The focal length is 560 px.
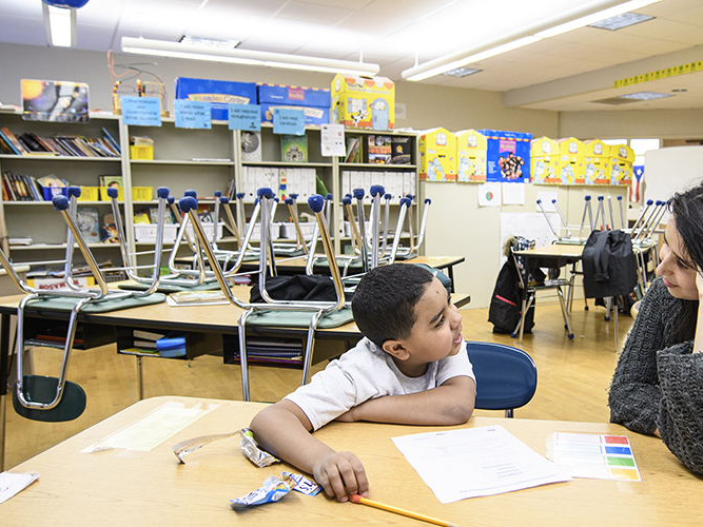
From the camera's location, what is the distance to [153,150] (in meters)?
4.91

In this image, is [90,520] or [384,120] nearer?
[90,520]

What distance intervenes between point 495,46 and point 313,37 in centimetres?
200

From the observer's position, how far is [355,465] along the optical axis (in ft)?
2.56

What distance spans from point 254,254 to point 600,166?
4332 millimetres

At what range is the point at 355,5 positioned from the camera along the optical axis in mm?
5154

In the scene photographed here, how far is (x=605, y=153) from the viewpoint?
594 centimetres

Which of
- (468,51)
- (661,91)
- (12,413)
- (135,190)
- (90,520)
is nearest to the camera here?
(90,520)

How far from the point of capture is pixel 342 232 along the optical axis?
5.34m

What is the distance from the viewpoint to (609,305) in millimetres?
4824

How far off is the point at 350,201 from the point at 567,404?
1663 mm

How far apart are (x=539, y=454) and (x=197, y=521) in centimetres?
51

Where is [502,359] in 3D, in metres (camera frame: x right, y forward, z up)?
(0.40, 1.43, -0.25)

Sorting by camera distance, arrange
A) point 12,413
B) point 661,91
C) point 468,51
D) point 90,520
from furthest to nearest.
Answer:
point 661,91 → point 468,51 → point 12,413 → point 90,520

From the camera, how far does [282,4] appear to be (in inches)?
204

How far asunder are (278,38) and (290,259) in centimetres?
391

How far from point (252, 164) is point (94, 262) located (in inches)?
123

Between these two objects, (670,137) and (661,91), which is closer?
(661,91)

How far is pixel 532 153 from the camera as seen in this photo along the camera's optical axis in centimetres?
580

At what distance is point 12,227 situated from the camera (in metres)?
4.73

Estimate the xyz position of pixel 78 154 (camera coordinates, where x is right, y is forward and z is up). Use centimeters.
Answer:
(-217, 466, 87)

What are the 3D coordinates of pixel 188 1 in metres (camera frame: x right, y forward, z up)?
(-1.45, 5.11, 2.34)

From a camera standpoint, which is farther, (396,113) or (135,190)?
(396,113)
